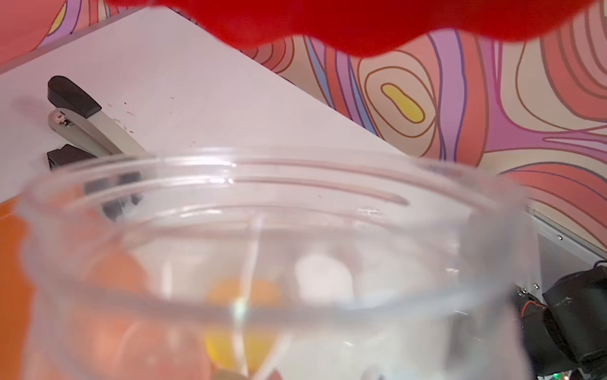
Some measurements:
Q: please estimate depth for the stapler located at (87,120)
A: Approximately 36 cm.
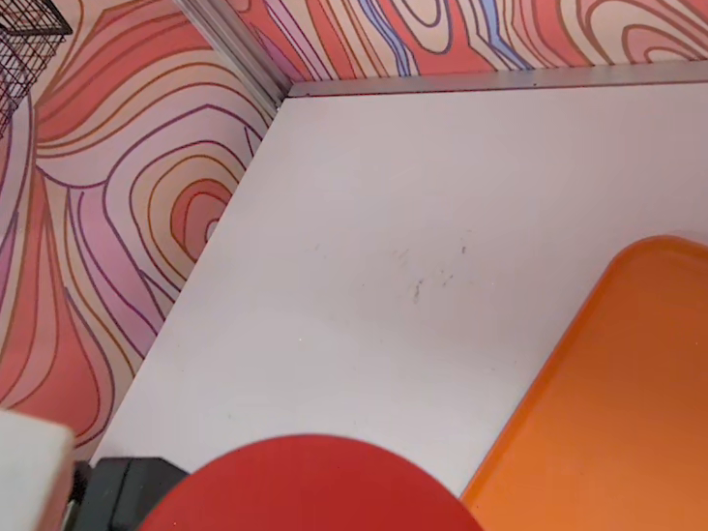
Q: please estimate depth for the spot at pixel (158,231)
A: Approximately 80 cm.
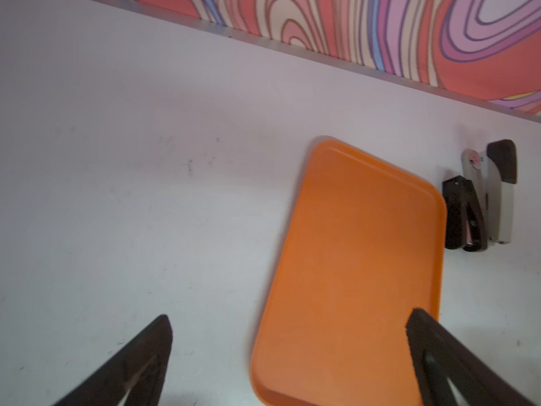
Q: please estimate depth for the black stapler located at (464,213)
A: Approximately 32 cm.
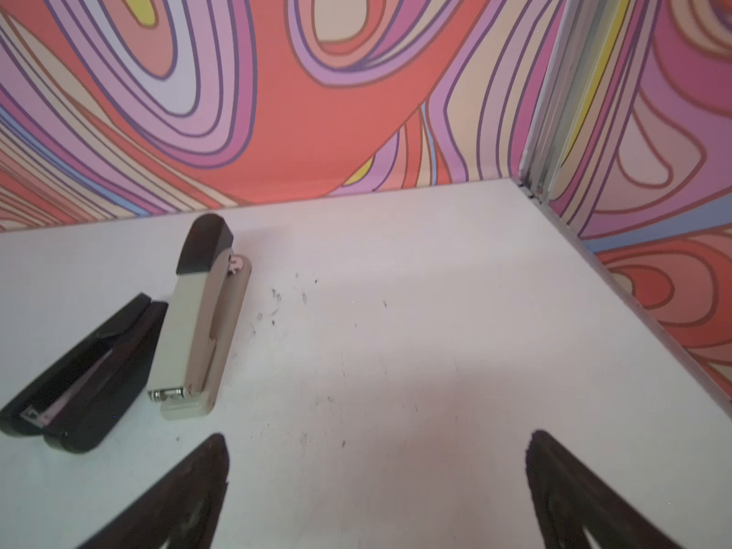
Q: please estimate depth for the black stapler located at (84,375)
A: Approximately 22 cm.
